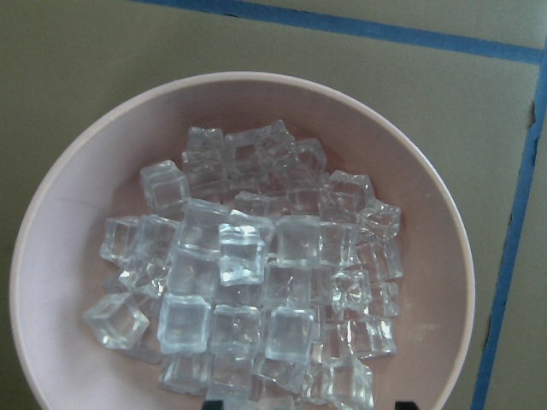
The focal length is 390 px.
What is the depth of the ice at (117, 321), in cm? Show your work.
Actual span ≈ 3.1 cm
Edge pixels: (101, 299), (134, 345)
Span in pixels = √((134 − 101)² + (345 − 299)²) = 57 px
Depth = focal length × actual span ÷ span in pixels = 390 × 3.1 ÷ 57 = 21.2 cm
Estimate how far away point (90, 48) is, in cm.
24.8
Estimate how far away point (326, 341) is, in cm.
22.5
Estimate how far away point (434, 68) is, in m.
0.260
